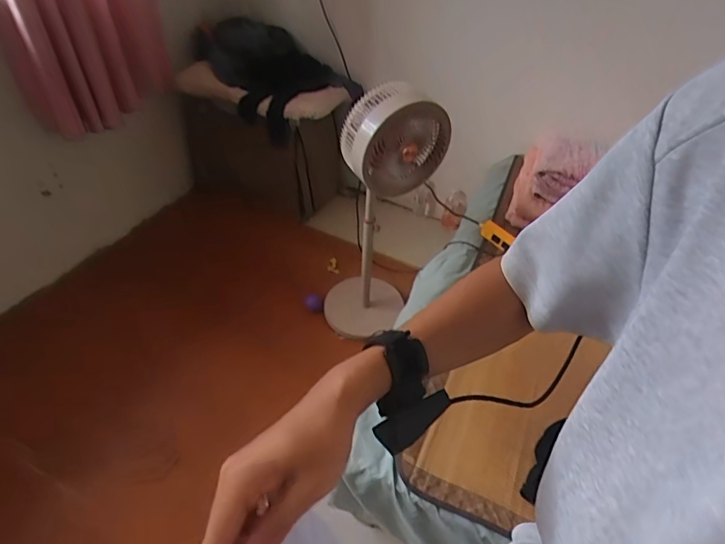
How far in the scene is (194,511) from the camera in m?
1.427

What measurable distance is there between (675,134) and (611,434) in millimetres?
198

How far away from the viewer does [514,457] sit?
1033mm

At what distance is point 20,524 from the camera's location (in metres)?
1.337

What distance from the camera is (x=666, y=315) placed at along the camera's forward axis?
0.270 meters

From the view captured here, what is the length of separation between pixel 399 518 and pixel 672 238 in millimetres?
1000

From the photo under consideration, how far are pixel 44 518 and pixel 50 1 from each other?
1.415 metres

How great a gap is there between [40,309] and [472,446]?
163.9 cm

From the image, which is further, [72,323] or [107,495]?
[72,323]

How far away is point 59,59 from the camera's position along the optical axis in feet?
4.945

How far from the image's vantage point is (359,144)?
126.2 cm

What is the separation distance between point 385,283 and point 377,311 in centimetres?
11.7

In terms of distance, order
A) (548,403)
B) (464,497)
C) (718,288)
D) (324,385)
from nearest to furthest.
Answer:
(718,288)
(324,385)
(464,497)
(548,403)

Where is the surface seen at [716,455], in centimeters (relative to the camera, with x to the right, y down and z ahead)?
(17.7, 9.2, 22.6)

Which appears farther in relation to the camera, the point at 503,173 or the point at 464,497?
the point at 503,173

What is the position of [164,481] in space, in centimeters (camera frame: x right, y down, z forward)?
(-57.9, 61.6, 144.2)

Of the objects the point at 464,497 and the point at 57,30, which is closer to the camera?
the point at 464,497

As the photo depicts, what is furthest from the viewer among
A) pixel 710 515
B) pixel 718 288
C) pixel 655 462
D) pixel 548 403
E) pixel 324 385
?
pixel 548 403

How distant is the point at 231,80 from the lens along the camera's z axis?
1.900 metres

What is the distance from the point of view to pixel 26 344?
1820 mm

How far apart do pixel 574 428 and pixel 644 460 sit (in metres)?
0.064

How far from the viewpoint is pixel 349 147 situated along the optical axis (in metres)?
1.271

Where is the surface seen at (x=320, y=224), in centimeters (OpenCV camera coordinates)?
(-20.0, -23.4, 236.0)
